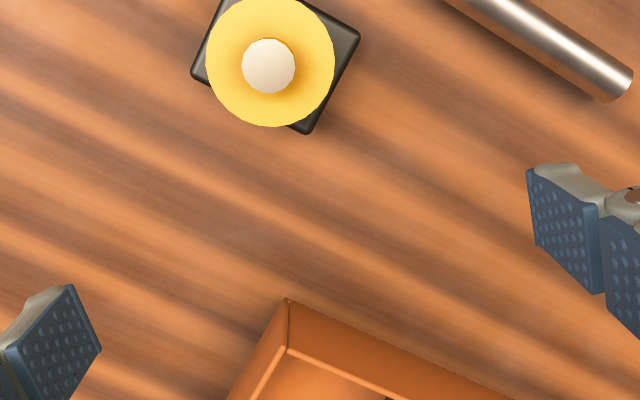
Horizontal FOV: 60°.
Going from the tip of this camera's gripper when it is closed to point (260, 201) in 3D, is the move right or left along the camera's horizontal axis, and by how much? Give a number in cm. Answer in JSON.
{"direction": "left", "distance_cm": 3.0}

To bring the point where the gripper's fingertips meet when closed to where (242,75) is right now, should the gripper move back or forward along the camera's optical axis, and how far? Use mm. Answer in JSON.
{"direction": "forward", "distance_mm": 74}

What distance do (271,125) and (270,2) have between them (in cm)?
5.2

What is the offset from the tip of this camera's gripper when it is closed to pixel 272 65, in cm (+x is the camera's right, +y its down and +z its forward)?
(-1.5, -7.4, 5.9)

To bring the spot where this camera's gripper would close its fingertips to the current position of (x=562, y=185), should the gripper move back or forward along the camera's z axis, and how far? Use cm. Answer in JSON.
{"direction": "back", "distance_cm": 2.6}

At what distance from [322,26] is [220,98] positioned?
0.054 meters

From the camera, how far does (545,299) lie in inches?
14.02

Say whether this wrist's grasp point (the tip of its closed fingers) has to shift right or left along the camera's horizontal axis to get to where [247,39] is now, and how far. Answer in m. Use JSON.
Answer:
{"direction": "left", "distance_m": 0.026}

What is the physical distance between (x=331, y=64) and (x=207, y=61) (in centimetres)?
5.4

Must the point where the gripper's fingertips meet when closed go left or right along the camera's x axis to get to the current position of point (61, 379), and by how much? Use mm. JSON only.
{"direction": "left", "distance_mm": 66}

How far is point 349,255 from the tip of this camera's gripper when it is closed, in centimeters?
17.5

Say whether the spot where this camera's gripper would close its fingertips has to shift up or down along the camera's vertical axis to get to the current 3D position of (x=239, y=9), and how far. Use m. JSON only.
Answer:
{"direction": "up", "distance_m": 0.099}

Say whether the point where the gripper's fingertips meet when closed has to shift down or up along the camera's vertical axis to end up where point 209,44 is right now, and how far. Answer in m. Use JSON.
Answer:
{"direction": "up", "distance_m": 0.085}

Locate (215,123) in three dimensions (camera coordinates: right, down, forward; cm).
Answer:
(-5.9, -4.3, 31.3)

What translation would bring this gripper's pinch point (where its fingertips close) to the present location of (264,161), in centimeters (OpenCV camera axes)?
(-2.7, -4.1, 15.2)

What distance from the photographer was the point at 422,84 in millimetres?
309

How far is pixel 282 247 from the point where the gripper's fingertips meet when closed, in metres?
0.171

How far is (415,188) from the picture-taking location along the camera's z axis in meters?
0.329

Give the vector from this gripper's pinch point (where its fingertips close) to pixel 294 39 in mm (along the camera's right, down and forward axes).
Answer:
(-6, -88, 69)

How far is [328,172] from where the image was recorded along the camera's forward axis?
32.4cm
